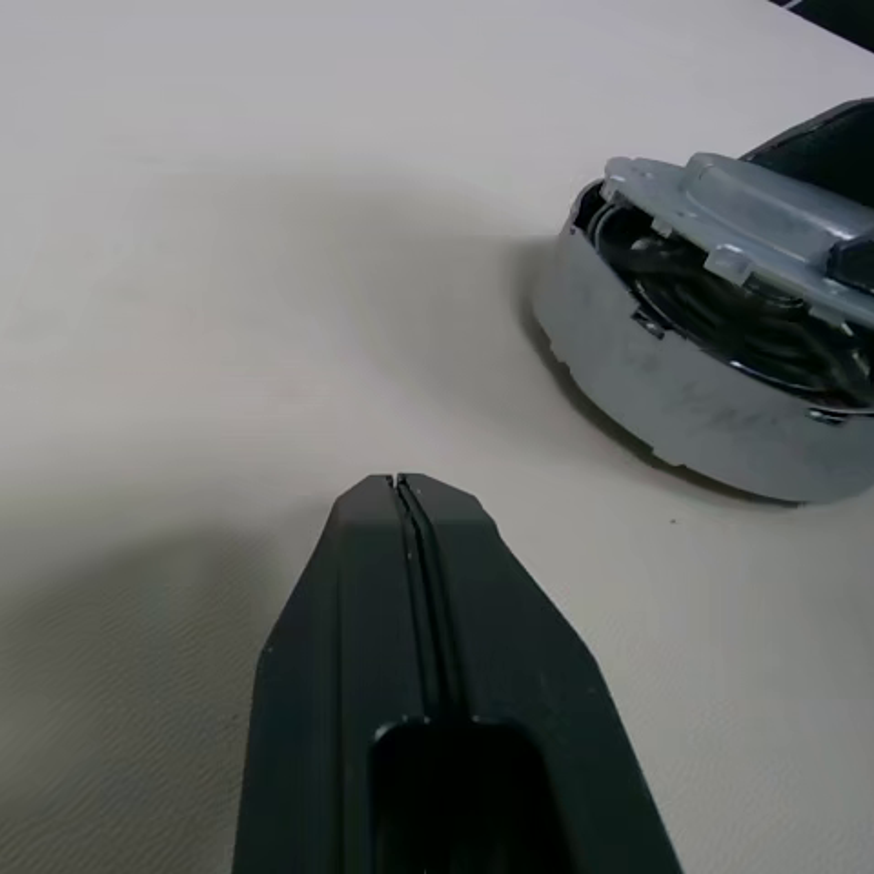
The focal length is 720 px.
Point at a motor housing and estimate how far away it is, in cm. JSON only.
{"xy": [727, 428], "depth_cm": 14.3}
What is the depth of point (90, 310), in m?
0.148
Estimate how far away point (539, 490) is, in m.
0.142
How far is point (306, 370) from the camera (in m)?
0.149
